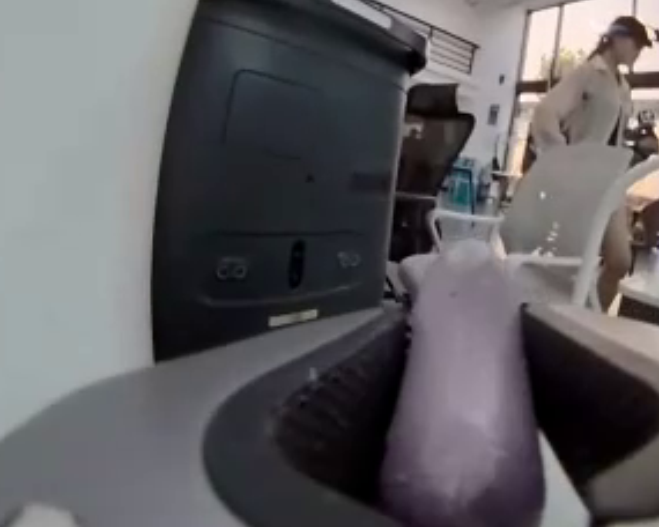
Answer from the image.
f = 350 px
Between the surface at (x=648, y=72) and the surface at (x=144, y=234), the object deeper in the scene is the surface at (x=648, y=72).
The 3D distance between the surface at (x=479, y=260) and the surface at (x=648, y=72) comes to 5.58 m.
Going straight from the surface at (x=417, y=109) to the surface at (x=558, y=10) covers 5.53 m.
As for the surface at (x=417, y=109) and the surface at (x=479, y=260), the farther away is the surface at (x=417, y=109).
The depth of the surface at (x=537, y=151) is 1.11 m.
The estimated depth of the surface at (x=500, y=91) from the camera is 5.26 m.
